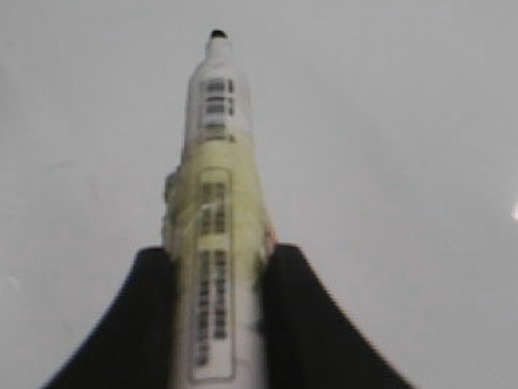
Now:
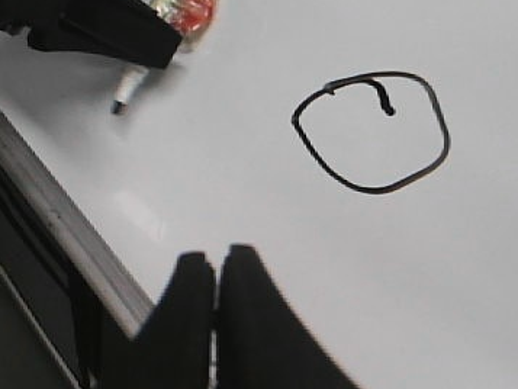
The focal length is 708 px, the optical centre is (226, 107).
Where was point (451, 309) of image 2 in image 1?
out of view
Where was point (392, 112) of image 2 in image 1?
hidden
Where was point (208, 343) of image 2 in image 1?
on the gripper
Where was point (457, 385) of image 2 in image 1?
out of view
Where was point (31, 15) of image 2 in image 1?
moved
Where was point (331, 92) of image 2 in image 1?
hidden
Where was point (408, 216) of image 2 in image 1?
out of view
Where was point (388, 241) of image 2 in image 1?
out of view
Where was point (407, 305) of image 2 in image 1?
out of view
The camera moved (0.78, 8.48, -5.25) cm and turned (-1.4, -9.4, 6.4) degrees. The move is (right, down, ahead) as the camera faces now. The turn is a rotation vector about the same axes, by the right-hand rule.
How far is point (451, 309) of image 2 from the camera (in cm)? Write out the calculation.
In image 1: out of view, so can't triangulate
Depth ≈ 30.6 cm
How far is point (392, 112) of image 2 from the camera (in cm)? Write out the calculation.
In image 1: hidden, so can't triangulate
Depth ≈ 34.0 cm
